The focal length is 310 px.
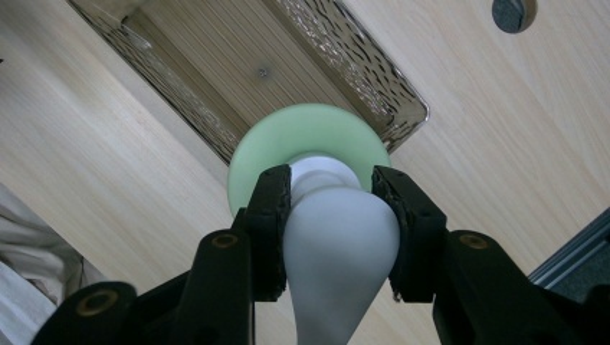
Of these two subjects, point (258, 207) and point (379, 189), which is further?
point (379, 189)

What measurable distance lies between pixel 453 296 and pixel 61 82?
38.2cm

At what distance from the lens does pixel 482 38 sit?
327 mm

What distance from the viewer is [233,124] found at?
0.322 meters

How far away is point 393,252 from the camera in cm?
8.4

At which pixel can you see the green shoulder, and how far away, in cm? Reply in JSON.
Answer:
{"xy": [310, 141], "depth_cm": 17.1}

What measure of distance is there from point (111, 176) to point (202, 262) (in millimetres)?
312

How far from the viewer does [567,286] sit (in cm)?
104.8

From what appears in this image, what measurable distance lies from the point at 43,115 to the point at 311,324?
360mm

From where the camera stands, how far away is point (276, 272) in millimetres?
82

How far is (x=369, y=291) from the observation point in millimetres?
83

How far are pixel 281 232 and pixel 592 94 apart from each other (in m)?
0.425

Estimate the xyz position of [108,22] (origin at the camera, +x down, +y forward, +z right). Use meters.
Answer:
(-0.133, 0.276, -0.174)

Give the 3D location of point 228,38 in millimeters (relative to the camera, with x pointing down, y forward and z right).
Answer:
(-134, 311, -76)

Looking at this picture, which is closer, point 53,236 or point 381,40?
point 381,40

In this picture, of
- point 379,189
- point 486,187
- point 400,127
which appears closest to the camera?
point 379,189

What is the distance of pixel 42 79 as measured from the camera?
0.306 meters

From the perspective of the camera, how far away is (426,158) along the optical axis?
0.339 metres
